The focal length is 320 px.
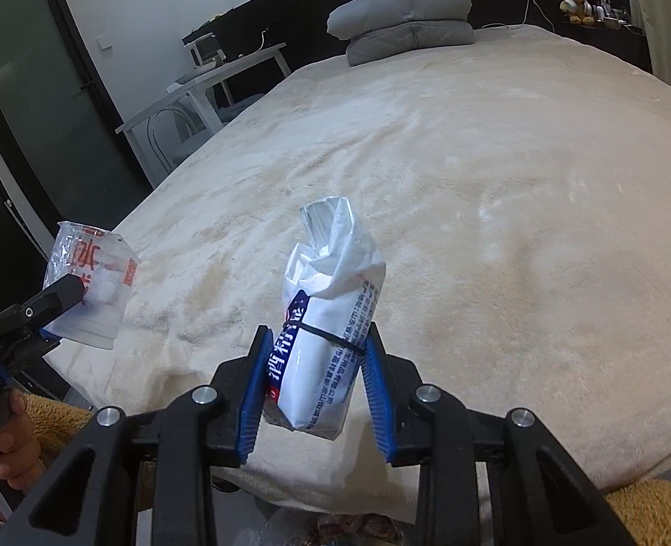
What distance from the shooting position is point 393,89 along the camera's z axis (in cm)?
70.6

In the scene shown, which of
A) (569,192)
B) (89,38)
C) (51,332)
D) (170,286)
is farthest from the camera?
(89,38)

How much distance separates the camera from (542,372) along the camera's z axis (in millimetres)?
177

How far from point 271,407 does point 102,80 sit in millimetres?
1931

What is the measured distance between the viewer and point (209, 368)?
0.924ft

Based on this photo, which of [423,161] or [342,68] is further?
[342,68]

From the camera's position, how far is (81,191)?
114.8cm

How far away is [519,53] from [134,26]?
206.6cm

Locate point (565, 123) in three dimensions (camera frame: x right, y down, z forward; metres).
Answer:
(0.342, -0.209, 0.345)

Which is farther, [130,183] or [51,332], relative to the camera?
[130,183]

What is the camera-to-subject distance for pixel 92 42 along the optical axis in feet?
3.354

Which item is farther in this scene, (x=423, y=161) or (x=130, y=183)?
(x=130, y=183)

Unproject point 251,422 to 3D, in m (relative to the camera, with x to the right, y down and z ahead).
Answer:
(-0.021, 0.040, 0.077)

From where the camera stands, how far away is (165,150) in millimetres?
1486

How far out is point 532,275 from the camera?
21.7cm

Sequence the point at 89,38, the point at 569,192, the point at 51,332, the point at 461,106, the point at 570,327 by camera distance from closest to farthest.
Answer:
the point at 51,332
the point at 570,327
the point at 569,192
the point at 461,106
the point at 89,38

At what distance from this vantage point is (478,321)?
214mm

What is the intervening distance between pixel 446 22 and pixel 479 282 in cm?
142.5

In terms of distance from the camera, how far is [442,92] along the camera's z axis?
57.4 centimetres

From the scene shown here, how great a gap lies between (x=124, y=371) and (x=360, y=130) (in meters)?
0.519

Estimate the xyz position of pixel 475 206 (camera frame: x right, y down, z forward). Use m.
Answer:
(0.139, -0.063, 0.293)

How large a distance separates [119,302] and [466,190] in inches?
13.00

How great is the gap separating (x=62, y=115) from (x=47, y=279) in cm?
158.2
